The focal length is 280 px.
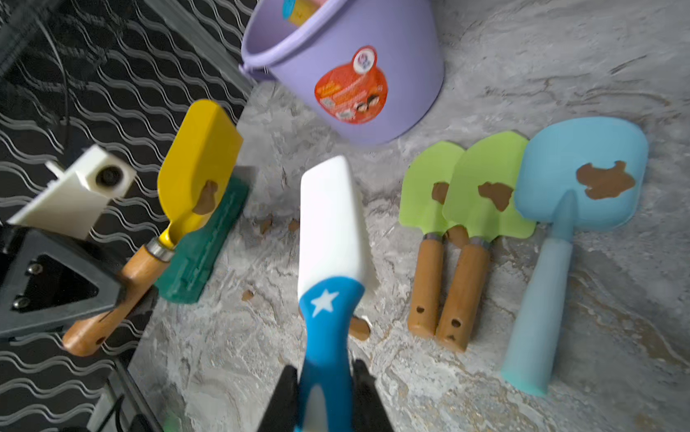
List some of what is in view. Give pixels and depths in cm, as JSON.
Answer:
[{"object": "brush", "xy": [332, 220], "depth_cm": 14.0}]

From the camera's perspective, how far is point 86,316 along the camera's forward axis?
0.167 metres

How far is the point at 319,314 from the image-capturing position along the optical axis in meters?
0.103

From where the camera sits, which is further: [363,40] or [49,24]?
[49,24]

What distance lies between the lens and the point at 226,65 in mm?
740

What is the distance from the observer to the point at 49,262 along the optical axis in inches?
6.84

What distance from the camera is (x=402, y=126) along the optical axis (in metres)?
0.349

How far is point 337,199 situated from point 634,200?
0.211m

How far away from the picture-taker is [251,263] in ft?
1.443

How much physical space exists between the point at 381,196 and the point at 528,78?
186 mm

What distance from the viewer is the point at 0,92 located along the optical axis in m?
0.429

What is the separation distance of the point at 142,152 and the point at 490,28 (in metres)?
0.696

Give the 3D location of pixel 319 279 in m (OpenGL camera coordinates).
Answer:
(-0.012, -0.026, -0.118)

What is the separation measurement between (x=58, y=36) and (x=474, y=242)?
2.545 feet

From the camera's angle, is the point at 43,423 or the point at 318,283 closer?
the point at 318,283

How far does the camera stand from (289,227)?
415 millimetres

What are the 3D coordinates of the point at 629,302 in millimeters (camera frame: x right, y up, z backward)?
(185, -53, -195)

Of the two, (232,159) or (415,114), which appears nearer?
(232,159)
